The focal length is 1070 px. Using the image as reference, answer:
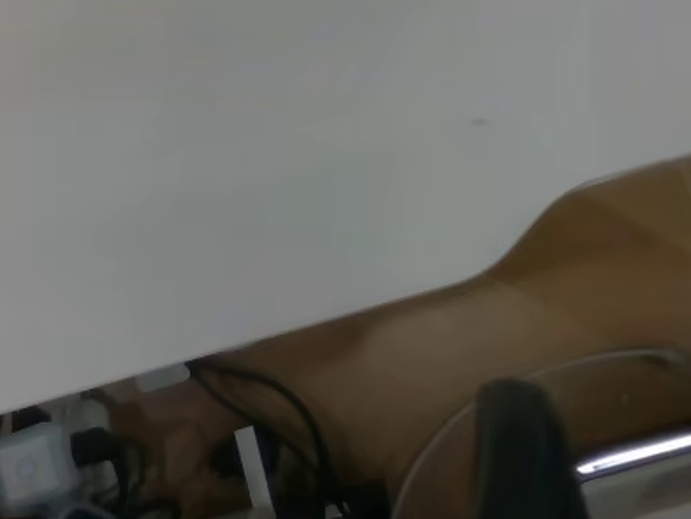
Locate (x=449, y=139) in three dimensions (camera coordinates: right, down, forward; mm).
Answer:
(43, -49, 439)

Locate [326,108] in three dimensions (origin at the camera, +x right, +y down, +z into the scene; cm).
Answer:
(-0.8, -6.2, 44.0)

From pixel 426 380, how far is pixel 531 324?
137mm

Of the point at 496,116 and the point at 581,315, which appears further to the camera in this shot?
the point at 581,315

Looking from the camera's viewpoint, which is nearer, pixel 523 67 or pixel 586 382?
pixel 523 67

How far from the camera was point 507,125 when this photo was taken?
1.442 ft

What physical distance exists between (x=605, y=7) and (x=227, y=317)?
0.659 ft

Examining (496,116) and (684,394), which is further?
(684,394)

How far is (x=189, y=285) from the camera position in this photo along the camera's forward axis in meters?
0.434

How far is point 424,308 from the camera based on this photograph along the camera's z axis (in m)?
1.228

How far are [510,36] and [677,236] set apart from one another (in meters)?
0.865

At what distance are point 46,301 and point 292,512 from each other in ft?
2.629

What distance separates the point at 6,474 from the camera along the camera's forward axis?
1.090m

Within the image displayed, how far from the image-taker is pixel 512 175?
0.438m

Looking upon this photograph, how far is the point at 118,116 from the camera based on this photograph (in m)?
0.440

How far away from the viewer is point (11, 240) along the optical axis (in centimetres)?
43.6

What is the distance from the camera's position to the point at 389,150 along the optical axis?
1.440ft

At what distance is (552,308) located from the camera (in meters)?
1.237

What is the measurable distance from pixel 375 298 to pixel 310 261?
30 mm

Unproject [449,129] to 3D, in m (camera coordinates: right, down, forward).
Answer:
(0.043, -0.054, 0.439)

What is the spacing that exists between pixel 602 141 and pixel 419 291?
0.318 feet
